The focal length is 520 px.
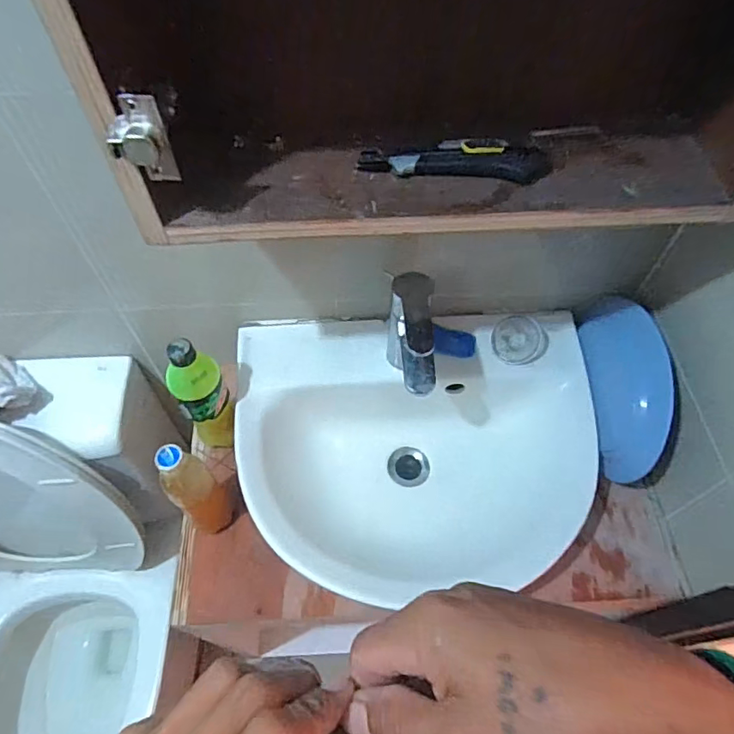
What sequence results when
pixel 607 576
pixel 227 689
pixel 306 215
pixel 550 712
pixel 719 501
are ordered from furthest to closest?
pixel 607 576, pixel 719 501, pixel 306 215, pixel 227 689, pixel 550 712

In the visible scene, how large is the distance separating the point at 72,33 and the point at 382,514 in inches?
24.94

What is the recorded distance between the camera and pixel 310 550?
0.63m

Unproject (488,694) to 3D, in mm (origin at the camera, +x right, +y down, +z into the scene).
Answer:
(45, 123, 194)

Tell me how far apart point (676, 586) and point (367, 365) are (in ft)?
1.57

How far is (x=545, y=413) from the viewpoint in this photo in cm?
74.6

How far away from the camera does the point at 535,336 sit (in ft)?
2.41

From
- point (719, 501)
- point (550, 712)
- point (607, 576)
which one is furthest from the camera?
point (607, 576)

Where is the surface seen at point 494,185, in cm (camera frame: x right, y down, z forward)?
(10.7, -15.2, 44.7)

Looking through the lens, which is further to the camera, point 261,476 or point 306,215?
point 261,476

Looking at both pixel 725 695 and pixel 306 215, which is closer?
pixel 725 695

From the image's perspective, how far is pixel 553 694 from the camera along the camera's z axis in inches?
7.32

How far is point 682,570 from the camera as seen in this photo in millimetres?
656

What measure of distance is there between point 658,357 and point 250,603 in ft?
1.92

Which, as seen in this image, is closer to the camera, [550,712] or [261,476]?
[550,712]

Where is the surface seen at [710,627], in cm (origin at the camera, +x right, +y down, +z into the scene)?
(38.6, 29.4, 58.9)

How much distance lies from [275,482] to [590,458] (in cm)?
41.0

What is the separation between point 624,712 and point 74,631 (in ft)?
3.99

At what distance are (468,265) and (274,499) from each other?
1.508ft

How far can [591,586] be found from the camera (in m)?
0.65

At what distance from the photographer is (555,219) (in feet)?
1.44

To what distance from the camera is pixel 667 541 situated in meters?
0.68

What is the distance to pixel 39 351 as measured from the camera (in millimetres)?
845
